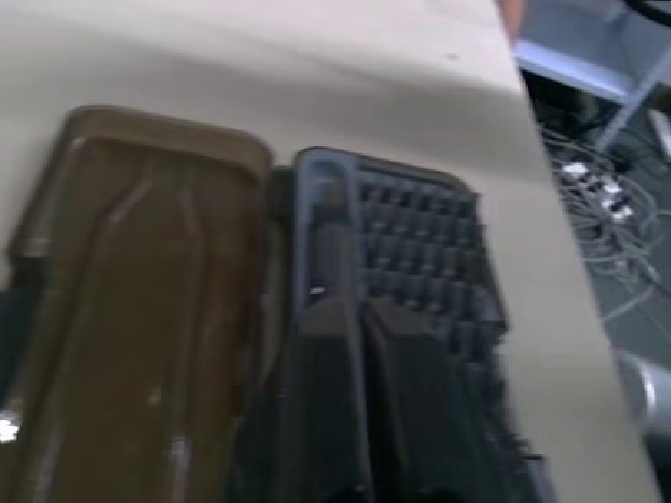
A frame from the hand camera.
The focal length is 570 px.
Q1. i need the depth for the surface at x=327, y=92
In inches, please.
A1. 11.5 inches

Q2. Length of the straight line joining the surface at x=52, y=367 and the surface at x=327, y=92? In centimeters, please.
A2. 19.5 centimeters

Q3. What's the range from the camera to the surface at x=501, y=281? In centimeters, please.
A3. 24.2 centimeters

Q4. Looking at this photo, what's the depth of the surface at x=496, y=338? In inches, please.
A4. 7.7 inches

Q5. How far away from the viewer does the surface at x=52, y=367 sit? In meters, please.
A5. 0.155 meters

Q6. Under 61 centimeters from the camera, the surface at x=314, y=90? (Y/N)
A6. Y

